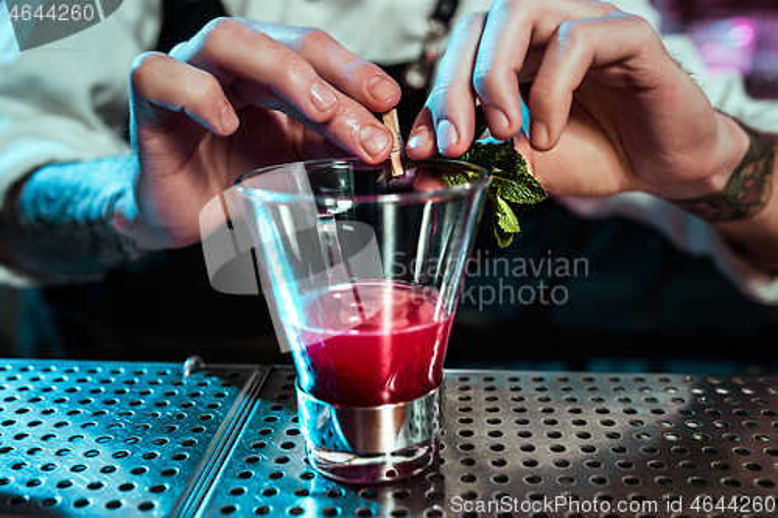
The width of the red drink in glass seen at (377, 344) is 5.0cm.
The actual distance between the red drink in glass seen at (377, 344) and the cocktail glass seen at (364, 302) is close to 1.6cm.
The larger object between the glass rim seen at (366, 198) and the cocktail glass seen at (364, 302) turns out to be the cocktail glass.
The depth of the red drink in glass seen at (377, 344) is 29.2cm.
